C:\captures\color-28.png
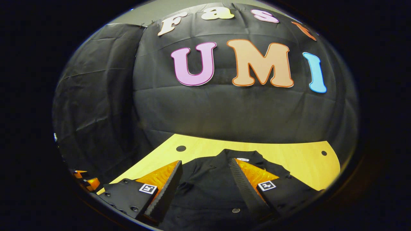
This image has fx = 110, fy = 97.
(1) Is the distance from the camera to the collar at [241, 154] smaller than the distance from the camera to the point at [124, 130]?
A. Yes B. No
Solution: A
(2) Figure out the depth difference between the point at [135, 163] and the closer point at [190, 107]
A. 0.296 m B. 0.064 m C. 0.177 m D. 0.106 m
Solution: C
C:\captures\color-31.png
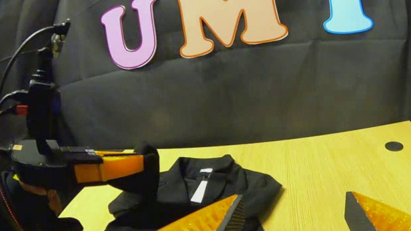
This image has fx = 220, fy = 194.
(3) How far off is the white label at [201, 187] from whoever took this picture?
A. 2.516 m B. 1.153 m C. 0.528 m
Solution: C
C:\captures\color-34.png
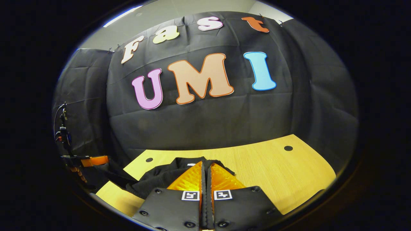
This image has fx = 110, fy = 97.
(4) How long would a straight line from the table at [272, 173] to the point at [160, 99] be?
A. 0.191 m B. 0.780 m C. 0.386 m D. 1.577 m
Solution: B
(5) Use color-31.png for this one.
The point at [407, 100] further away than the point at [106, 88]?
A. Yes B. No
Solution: B
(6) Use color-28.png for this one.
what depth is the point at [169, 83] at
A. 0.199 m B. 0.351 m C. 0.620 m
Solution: C
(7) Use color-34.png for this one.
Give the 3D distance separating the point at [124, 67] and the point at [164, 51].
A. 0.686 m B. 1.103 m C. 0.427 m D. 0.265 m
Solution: C
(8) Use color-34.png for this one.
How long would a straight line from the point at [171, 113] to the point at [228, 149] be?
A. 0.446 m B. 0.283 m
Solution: A
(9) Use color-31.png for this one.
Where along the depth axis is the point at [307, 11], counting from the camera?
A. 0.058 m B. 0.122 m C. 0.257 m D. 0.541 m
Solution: D
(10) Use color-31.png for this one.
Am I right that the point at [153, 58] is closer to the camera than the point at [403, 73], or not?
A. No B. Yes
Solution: A
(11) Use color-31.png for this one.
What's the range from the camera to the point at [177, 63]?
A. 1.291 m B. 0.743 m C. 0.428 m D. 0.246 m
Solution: B
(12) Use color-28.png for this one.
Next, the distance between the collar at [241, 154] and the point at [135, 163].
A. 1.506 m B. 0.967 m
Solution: B
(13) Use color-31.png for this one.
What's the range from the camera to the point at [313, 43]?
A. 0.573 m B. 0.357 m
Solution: A
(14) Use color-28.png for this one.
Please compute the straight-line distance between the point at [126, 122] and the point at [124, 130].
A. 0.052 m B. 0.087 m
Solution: B
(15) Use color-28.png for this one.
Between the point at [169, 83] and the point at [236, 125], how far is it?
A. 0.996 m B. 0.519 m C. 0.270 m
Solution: B
